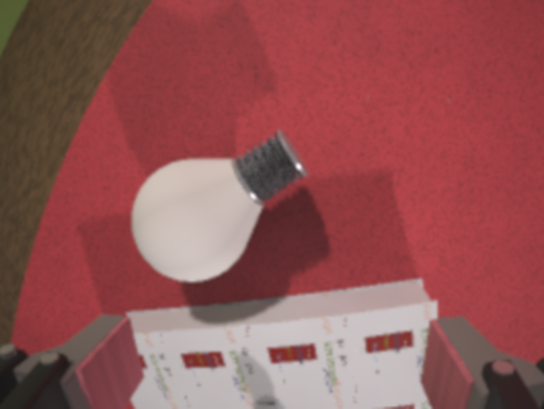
**Question:** Could you estimate how far the spot at pixel (323, 405) is from the camera? Reply in plain English.
**Answer:** The camera is separated from the spot at pixel (323, 405) by 181 mm.

**Question:** Is it the case that the book at (300, 362) lies farther from the camera than the bulb at (210, 208)? Answer yes or no.
**Answer:** Yes

**Question:** Assess if the spot at pixel (315, 247) is at a larger distance from the camera than the spot at pixel (261, 169). Answer yes or no.
**Answer:** Yes

**Question:** Calculate the distance from the book at (300, 362) to the bulb at (210, 208). Reply in plain English.
**Answer:** The book at (300, 362) and the bulb at (210, 208) are 95 mm apart.

**Question:** Please report the distance between the lens and the spot at pixel (179, 153). Reply in plain English.
**Answer:** Along the camera's viewing axis, the spot at pixel (179, 153) is 202 mm out.

**Question:** So how far away from us is the spot at pixel (292, 381) in this picture? Reply in plain English.
**Answer:** The depth of the spot at pixel (292, 381) is 180 mm.

**Question:** Which object lies further away from the lens, the spot at pixel (44, 38) or the spot at pixel (228, 235)? Reply in plain English.
**Answer:** Between the spot at pixel (44, 38) and the spot at pixel (228, 235), the one lying at greater depth is the spot at pixel (44, 38).

